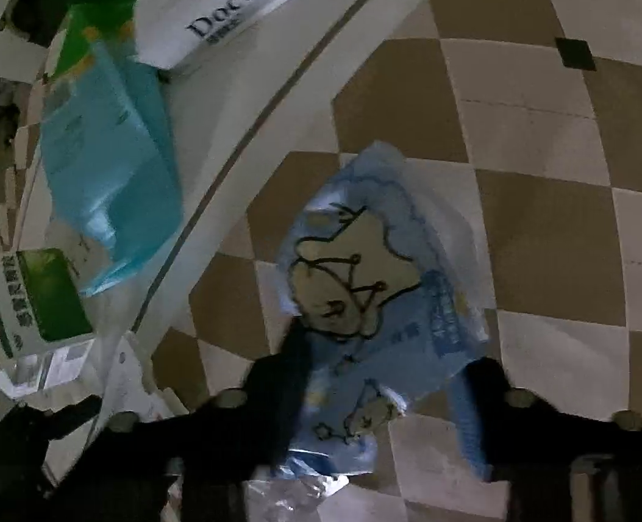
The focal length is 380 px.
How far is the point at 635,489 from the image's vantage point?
0.144 feet

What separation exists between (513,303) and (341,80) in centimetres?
11.2

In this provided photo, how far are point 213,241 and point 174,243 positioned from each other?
0.100 feet

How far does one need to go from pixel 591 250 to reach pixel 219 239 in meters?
0.161

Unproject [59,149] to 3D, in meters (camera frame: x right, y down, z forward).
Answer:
(-0.169, -0.065, 0.188)

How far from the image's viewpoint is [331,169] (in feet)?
0.488

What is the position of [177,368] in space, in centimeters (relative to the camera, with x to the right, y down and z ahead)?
(-8.6, 6.4, 20.5)

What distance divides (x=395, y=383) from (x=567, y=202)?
0.084 metres

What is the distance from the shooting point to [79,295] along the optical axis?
258 millimetres

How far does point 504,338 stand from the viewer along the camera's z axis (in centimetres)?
12.3

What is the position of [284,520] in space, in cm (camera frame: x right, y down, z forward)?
(-2.7, 15.2, 18.2)

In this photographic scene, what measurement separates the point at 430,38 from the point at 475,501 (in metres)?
0.198

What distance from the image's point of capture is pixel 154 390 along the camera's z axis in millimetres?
221

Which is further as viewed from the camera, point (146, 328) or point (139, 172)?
point (146, 328)

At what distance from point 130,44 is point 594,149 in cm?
24.0

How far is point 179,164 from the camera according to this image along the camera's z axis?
189 mm

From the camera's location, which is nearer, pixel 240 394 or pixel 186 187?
pixel 240 394

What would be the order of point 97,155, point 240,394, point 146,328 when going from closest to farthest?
point 240,394, point 97,155, point 146,328

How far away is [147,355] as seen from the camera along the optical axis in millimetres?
219

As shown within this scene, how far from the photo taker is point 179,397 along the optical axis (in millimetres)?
209

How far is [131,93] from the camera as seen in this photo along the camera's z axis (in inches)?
6.86

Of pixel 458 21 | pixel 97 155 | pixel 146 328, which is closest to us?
pixel 458 21

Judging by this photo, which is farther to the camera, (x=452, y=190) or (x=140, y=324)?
(x=140, y=324)
